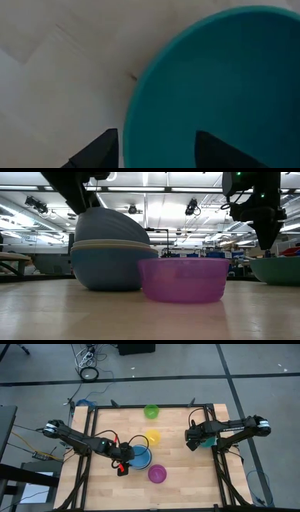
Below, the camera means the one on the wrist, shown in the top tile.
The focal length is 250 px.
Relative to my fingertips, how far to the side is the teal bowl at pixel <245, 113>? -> 8.4 centimetres to the right
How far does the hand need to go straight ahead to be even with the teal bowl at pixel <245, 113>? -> 9.4 centimetres
